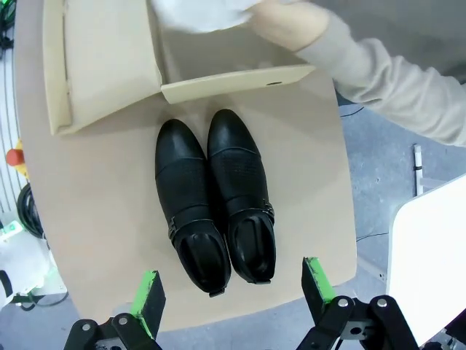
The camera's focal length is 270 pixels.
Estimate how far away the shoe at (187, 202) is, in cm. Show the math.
Actual size ≈ 26.5 cm
Endpoints: (169, 121), (209, 295)
Apparent size = √((209 − 169)² + (295 − 121)²) = 179 px
Depth = focal length × actual size / apparent size = 270 × 26.5 / 179 = 40.0 cm
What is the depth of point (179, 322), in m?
0.469
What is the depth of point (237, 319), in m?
1.469
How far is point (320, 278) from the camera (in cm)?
11.4
